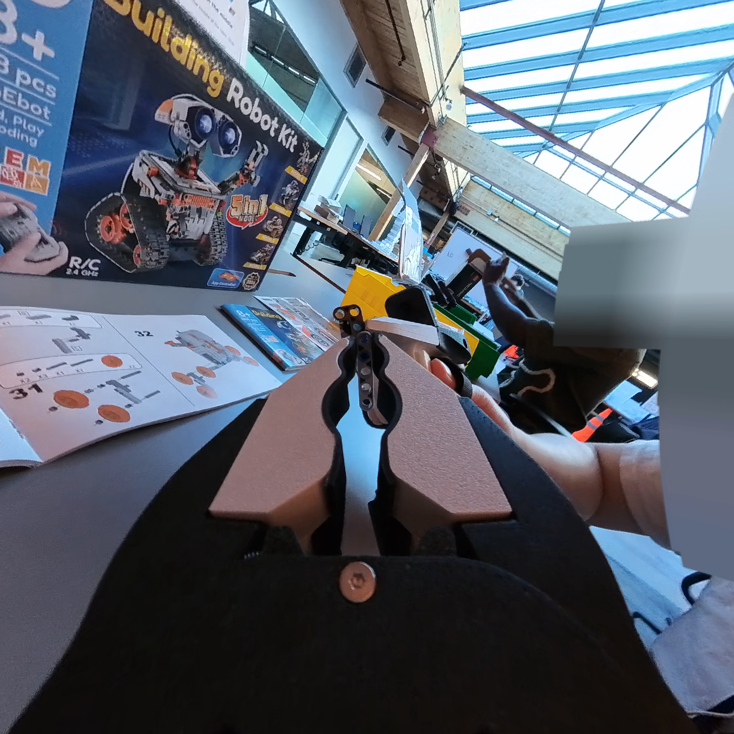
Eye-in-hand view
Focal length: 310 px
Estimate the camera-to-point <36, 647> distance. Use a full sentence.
Point <36, 647> is at a depth of 104 mm.
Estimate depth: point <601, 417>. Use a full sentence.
The camera is separated from point <601, 417> by 3440 mm.
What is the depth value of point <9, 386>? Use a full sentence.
The camera is separated from point <9, 386> by 164 mm.
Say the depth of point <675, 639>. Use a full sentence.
From where the picture was taken, point <675, 639> is about 249 mm away.
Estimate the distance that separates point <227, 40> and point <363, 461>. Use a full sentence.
The 3D distance between point <227, 40> and point <363, 461> comes to 519 mm.
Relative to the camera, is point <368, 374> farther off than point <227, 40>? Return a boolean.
false
